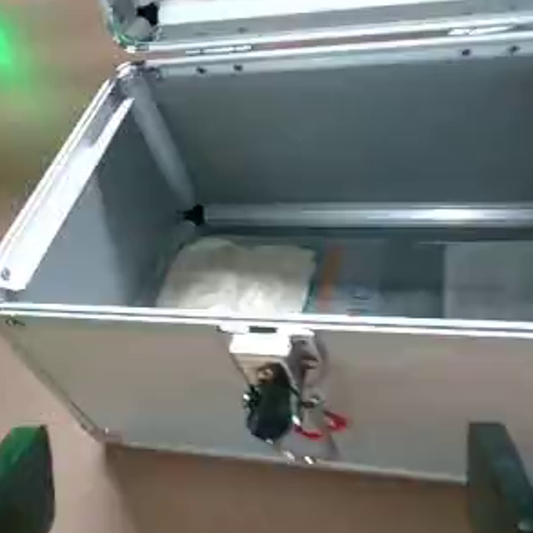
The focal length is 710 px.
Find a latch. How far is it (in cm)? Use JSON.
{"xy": [279, 362], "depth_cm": 22.4}
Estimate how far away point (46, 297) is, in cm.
28.8
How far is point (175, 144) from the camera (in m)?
0.402
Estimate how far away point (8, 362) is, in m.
0.394
